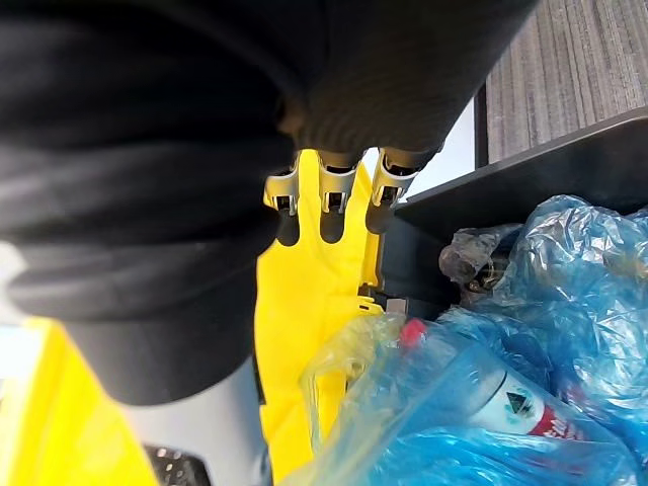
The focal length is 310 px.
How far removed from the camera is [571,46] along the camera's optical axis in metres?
0.653

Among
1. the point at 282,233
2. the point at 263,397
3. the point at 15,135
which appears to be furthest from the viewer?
the point at 282,233

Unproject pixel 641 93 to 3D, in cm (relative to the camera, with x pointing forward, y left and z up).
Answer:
(52.9, -58.4, 29.1)

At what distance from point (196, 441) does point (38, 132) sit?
0.059 metres

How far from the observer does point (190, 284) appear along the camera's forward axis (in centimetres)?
5.3

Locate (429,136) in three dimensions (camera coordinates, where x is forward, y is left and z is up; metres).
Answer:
(0.085, -0.032, 0.033)

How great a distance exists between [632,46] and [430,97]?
0.837 metres

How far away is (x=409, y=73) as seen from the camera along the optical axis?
6.1 centimetres

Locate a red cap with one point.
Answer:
[412,332]

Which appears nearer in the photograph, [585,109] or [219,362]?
[219,362]

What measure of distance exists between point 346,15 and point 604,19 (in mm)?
930

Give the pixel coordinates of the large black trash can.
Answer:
(525,193)

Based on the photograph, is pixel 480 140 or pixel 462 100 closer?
pixel 462 100

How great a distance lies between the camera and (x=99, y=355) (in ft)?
0.173

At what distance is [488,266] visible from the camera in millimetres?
388

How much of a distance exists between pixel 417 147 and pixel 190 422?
89mm

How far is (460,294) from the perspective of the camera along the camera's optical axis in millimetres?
424

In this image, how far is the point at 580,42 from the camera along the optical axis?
63.8 cm

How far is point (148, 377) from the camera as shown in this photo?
0.182 ft
